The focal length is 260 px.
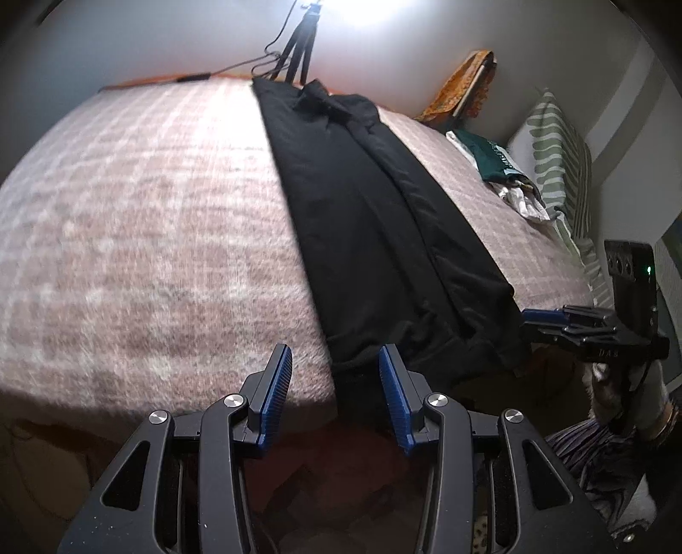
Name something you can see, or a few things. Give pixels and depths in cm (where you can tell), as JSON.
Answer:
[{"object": "pink checked bed", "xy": [141, 239], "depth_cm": 13.5}, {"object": "striped pillow", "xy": [559, 158]}, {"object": "tripod", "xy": [299, 43]}]

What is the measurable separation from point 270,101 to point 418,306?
1.123 feet

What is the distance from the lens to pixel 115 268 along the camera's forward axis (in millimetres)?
118

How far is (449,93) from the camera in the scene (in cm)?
54.2

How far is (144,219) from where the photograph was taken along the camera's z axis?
0.472 ft

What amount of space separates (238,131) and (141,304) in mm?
229

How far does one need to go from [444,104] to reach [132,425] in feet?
2.788

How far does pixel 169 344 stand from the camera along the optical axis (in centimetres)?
11.1

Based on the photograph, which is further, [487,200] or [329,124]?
[487,200]

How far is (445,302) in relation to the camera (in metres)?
0.188

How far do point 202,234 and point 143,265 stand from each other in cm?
4.5

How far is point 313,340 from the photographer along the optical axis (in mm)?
142

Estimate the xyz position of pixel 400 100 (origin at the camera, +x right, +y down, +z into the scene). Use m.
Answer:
(0.171, -0.503, 0.575)

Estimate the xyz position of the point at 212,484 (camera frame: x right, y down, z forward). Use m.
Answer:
(-0.028, 0.045, 0.042)

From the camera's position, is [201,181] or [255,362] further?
[201,181]

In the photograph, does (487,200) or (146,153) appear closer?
(146,153)

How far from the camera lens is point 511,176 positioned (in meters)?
0.461

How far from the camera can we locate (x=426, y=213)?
251 millimetres
